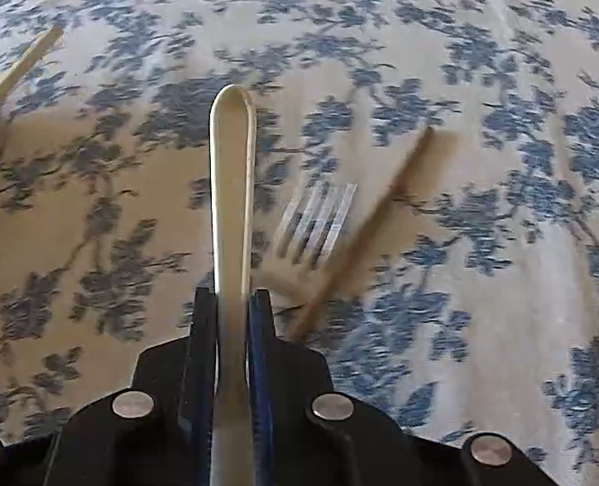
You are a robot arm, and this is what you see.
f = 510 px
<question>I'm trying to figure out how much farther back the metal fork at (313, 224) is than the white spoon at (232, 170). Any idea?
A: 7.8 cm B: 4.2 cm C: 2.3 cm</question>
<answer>A</answer>
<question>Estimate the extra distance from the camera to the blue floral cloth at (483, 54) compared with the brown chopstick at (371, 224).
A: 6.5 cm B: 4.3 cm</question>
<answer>A</answer>
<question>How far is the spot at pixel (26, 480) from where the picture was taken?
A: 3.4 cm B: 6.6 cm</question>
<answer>B</answer>
